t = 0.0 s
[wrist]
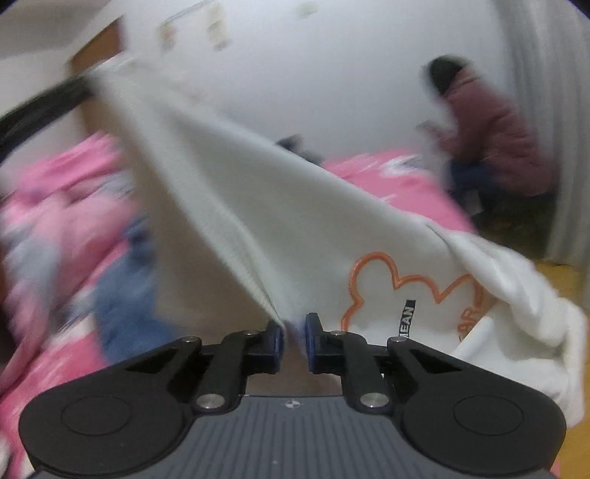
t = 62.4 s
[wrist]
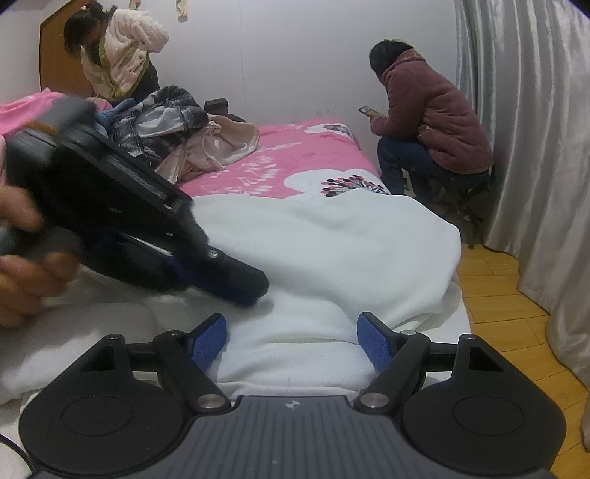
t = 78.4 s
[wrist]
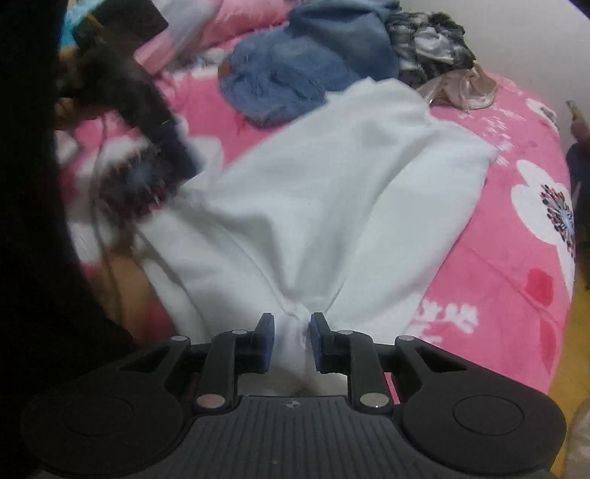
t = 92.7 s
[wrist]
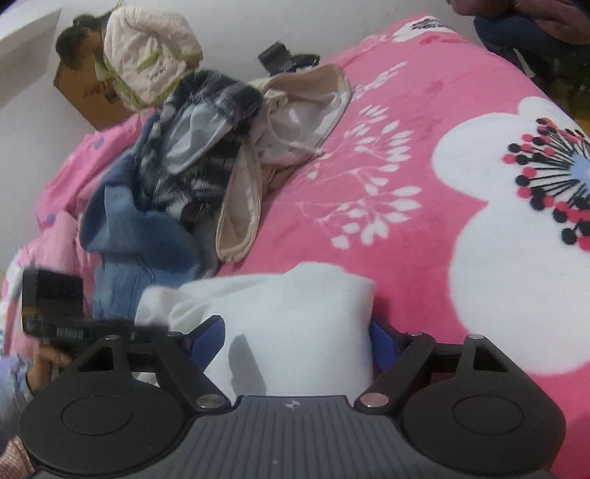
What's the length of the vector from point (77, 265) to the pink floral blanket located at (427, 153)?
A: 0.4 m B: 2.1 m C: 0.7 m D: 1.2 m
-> C: 0.7 m
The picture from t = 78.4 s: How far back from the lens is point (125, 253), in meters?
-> 0.2 m
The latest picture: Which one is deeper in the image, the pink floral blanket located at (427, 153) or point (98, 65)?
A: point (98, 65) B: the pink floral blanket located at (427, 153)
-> A: point (98, 65)
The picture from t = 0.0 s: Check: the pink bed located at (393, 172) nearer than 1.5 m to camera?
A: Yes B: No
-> A: Yes
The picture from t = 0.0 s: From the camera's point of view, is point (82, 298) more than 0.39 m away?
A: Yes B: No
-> A: Yes
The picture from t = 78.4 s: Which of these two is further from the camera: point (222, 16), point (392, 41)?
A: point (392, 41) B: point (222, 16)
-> B: point (222, 16)
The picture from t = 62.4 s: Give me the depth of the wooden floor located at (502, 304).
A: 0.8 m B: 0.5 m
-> A: 0.8 m
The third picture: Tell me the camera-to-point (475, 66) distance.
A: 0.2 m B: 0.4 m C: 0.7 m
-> B: 0.4 m
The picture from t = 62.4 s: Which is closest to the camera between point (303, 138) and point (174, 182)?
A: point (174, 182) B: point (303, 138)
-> A: point (174, 182)
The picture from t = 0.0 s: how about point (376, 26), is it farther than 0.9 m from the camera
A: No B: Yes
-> B: Yes
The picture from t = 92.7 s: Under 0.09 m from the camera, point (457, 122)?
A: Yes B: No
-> B: No
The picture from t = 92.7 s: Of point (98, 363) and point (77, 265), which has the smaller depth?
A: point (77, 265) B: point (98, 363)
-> B: point (98, 363)
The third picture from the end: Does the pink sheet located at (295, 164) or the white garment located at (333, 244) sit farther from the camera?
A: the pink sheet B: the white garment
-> A: the pink sheet
